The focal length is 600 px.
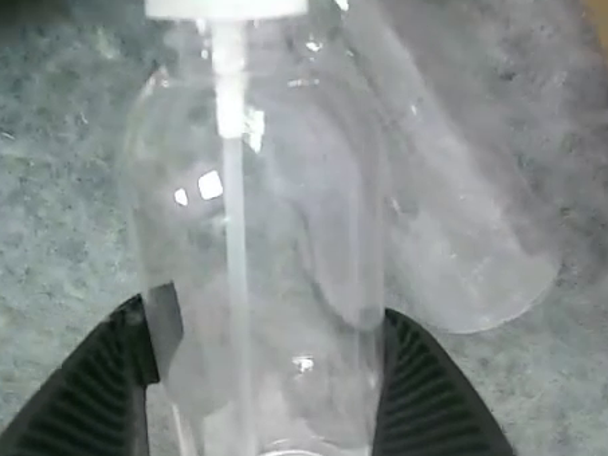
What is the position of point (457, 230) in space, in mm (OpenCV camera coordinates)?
(47, 1, 189)

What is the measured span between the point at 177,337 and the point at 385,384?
4.5 cm

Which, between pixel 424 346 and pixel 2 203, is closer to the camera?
pixel 424 346

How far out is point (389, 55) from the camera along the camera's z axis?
168 millimetres

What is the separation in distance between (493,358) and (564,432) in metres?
0.04

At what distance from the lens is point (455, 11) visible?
168 mm

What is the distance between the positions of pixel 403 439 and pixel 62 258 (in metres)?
0.12

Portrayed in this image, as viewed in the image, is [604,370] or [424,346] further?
[604,370]

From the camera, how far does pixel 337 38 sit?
0.537 feet

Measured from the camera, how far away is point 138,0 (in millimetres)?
156

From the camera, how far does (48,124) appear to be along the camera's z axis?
16.5cm

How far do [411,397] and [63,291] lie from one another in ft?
0.40

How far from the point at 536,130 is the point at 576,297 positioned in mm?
59

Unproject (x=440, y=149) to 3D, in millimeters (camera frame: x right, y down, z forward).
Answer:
(40, -23, 180)

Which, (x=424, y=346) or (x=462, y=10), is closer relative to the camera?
(x=424, y=346)

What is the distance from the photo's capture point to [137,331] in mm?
117

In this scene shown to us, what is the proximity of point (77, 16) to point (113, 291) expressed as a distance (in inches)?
3.16

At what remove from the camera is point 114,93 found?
0.16 m

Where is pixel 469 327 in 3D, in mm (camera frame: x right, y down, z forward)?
(55, 33, 203)

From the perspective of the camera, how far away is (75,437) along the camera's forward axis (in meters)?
0.09

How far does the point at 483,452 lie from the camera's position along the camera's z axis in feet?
0.30
